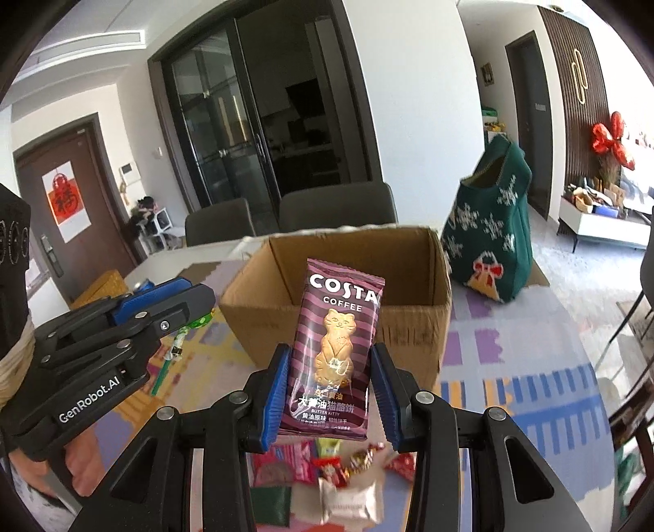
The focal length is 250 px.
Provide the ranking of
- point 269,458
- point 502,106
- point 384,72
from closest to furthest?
1. point 269,458
2. point 384,72
3. point 502,106

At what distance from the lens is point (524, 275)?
0.302 meters

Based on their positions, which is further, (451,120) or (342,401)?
(451,120)

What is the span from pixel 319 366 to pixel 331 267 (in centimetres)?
4.8

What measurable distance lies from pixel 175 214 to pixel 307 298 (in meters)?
2.192

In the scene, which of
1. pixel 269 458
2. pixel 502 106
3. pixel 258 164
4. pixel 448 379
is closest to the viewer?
pixel 269 458

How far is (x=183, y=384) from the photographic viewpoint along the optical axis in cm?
33.7

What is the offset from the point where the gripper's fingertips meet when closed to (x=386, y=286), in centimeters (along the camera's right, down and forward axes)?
(7.5, -3.0, 21.4)

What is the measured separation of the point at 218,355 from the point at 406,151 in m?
1.242

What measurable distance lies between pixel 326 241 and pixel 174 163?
1.882m

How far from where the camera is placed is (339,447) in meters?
0.229

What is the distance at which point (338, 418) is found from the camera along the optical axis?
9.7 centimetres

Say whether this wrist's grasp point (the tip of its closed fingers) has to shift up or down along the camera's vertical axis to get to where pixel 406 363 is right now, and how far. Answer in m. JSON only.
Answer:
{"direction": "down", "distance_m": 0.040}

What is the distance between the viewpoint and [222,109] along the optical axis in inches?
51.08

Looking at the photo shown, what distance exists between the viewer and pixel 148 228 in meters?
1.709

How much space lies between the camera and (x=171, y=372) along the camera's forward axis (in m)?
0.361

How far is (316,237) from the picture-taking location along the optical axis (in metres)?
0.324

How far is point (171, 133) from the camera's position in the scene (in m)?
1.390

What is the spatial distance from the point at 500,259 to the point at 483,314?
8.7 cm

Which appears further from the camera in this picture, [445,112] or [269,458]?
[445,112]

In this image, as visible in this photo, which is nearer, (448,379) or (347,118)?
(448,379)

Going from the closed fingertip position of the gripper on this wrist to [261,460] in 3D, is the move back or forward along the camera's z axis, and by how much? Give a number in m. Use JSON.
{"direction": "forward", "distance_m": 0.087}

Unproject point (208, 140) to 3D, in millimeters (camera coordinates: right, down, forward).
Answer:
(-892, -1029, 1464)

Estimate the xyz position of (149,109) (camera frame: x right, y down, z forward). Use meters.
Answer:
(-1.418, -1.343, 1.226)

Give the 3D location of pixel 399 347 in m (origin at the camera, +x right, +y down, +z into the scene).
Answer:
(0.060, 0.057, 0.208)

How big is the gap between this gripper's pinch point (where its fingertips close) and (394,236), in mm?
205

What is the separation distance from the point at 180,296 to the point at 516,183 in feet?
1.309
